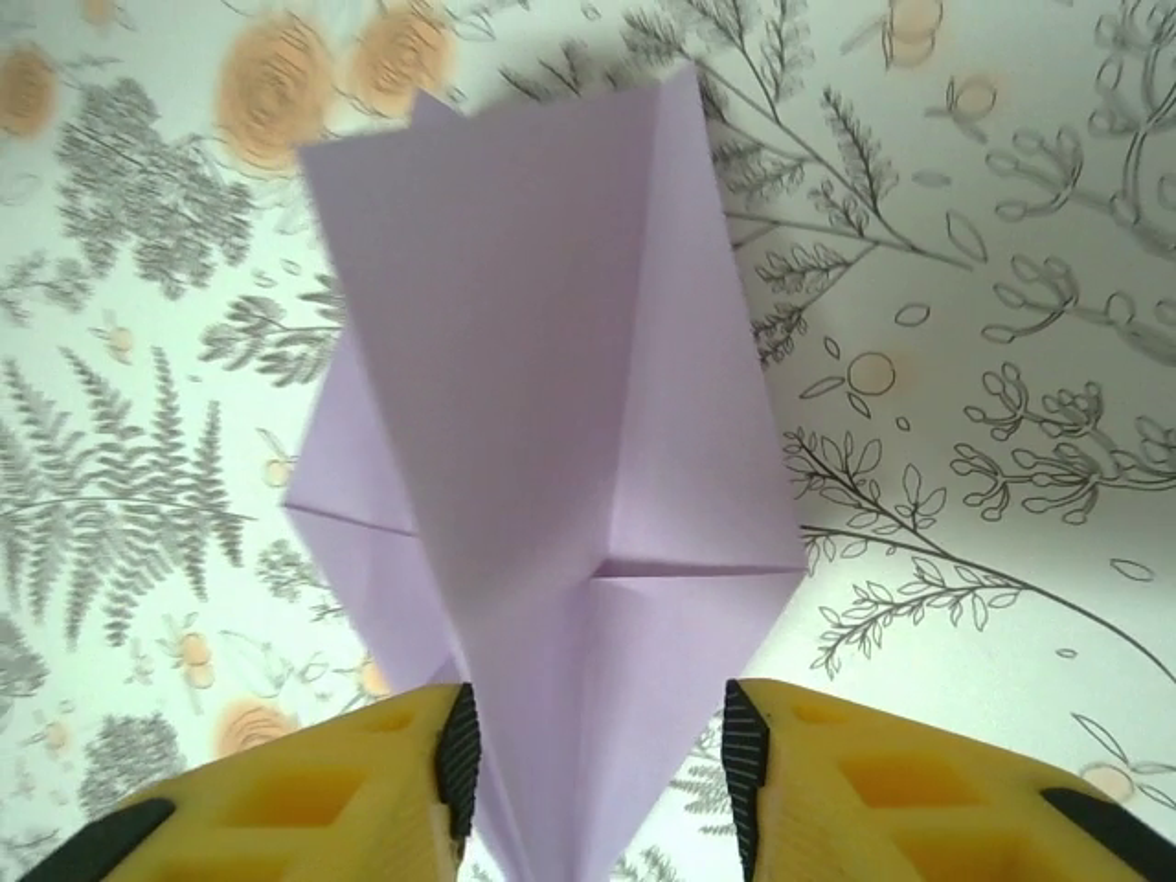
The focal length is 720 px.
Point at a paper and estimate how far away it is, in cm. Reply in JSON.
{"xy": [541, 495], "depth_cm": 14.4}
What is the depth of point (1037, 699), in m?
0.139
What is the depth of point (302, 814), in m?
0.071
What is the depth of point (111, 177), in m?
0.220
